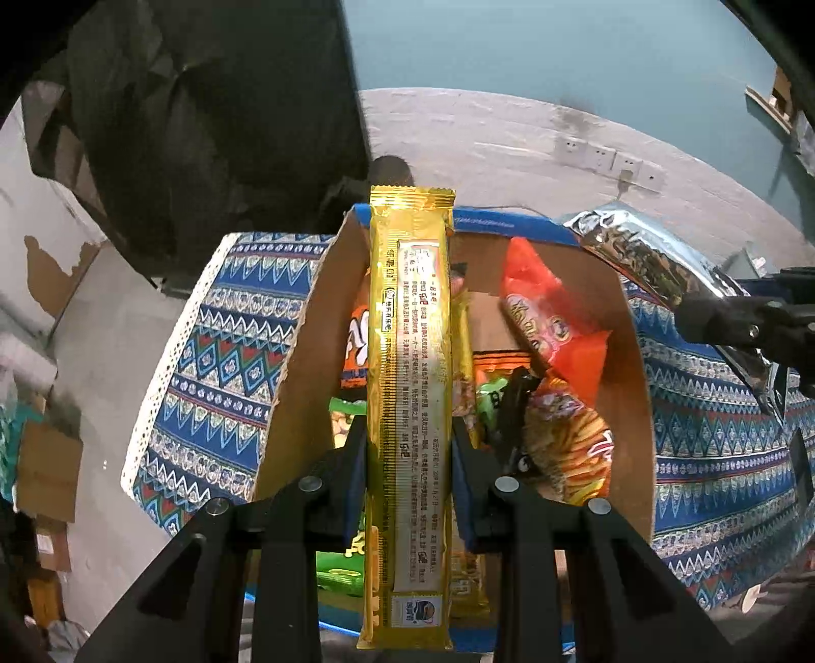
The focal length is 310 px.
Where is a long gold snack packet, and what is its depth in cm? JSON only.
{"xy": [408, 321], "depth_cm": 11.2}
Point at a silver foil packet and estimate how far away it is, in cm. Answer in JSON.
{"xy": [618, 233], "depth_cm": 14.5}
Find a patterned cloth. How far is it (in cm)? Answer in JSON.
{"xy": [199, 433], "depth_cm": 27.3}
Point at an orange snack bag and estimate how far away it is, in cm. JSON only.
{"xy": [570, 343], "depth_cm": 19.9}
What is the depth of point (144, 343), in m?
0.817
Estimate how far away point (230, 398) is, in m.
0.292
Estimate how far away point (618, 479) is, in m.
0.152
